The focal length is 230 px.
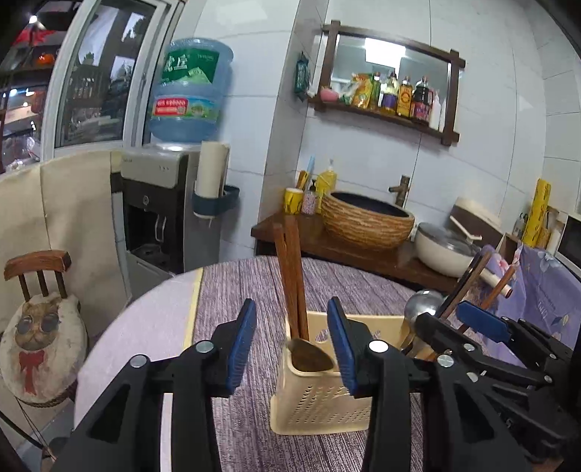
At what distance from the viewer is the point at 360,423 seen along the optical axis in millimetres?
200

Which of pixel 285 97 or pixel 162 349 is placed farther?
pixel 285 97

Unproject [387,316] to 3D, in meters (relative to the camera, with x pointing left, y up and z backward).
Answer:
(-0.101, -0.083, -0.213)

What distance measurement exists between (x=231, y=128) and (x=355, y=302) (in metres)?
0.74

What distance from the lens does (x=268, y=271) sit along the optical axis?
21.42 inches

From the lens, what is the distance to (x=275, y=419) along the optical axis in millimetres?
207

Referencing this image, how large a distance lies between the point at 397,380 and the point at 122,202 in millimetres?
952

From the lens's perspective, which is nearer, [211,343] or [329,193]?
[211,343]

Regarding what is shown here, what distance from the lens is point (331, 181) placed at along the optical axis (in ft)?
3.54

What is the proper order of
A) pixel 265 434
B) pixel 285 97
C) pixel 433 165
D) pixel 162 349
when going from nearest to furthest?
pixel 265 434, pixel 162 349, pixel 285 97, pixel 433 165

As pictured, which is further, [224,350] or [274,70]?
[274,70]

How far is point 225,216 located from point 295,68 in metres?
0.69

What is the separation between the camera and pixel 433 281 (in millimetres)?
673

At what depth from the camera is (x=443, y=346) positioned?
100 mm

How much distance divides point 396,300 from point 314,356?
0.45 m

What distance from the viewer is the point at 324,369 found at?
0.15m

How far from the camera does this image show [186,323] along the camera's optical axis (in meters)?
0.34

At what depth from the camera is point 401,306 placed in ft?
1.62

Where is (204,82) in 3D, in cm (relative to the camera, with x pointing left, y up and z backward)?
(27.5, 49.6, -57.8)

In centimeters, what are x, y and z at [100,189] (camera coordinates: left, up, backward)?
(68.3, 17.6, -60.4)

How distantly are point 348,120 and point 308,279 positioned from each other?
865 millimetres

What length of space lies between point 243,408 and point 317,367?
162 mm

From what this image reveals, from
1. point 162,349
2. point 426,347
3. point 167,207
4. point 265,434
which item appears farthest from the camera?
point 167,207
